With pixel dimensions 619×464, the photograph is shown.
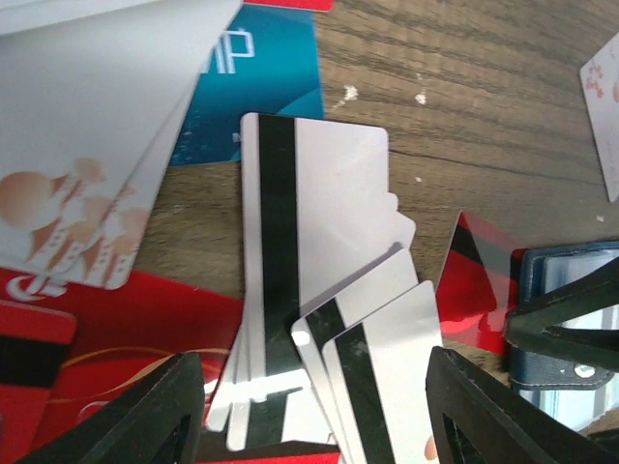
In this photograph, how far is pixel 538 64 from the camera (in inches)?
7.05

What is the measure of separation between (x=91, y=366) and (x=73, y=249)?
0.03 m

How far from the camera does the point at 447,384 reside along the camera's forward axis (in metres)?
0.08

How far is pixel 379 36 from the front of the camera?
13.0 centimetres

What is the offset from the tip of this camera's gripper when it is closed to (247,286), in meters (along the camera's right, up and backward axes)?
(-0.020, 0.020, -0.016)

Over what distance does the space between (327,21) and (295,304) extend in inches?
3.55

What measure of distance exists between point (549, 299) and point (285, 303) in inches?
4.12

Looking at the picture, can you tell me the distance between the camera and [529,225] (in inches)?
7.34

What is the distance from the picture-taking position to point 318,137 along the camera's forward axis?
0.12 meters

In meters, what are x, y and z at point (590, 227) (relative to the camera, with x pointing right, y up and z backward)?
(0.162, 0.004, -0.219)

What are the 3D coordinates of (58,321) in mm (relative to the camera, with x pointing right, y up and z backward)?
(-60, -20, -87)

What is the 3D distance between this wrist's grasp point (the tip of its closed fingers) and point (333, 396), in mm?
39

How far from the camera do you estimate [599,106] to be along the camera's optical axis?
211 millimetres

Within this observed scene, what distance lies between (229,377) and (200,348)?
13 millimetres

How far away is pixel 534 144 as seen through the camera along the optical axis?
0.599 ft

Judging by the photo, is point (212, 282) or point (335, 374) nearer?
point (212, 282)

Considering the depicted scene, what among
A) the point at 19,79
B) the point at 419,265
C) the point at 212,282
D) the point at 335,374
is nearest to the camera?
the point at 19,79

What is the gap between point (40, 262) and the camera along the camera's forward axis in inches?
3.31

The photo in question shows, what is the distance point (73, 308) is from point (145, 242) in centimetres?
2.2

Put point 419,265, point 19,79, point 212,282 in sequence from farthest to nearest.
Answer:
point 419,265 > point 212,282 > point 19,79

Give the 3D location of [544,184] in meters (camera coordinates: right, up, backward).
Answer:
(0.117, 0.026, -0.190)

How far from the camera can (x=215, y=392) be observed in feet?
0.36

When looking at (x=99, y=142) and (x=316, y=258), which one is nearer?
(x=99, y=142)

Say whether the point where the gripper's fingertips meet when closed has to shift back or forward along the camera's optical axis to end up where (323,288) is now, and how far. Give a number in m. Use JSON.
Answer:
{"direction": "forward", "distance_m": 0.029}

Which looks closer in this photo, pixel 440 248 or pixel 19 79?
pixel 19 79

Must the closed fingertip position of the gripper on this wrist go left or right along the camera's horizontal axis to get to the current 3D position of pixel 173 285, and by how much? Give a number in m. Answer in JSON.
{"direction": "left", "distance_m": 0.038}
